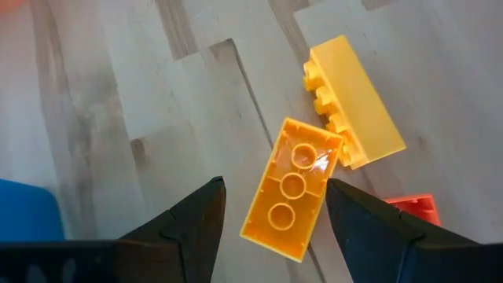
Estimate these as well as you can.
fingertips to the yellow-orange block @ 291,189 - 21 millimetres
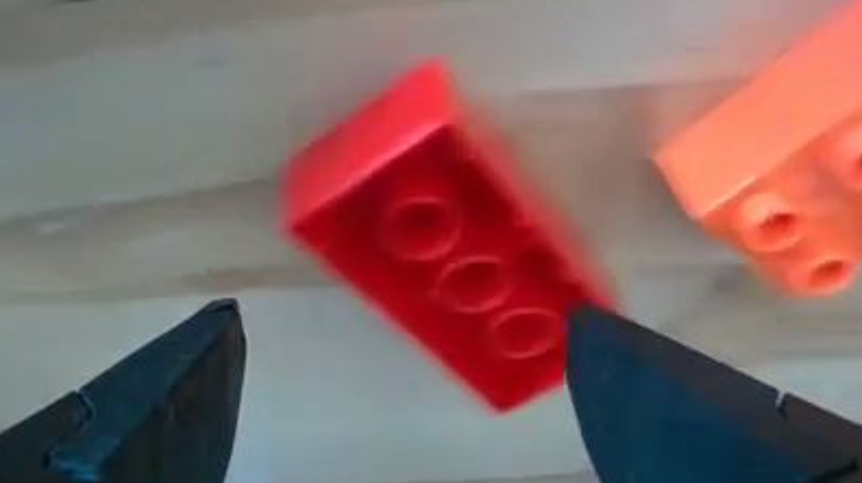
fingertips to the orange block @ 860,138 - 73 millimetres
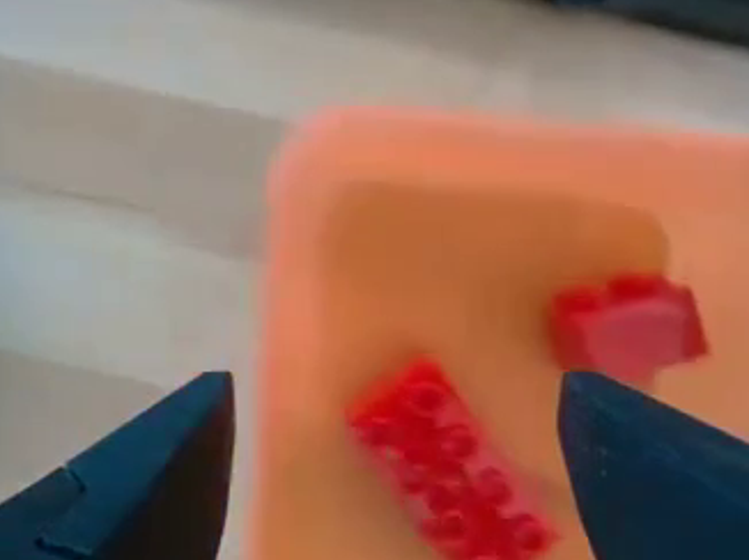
fingertips to the orange tray @ 329,336 - 122 millimetres
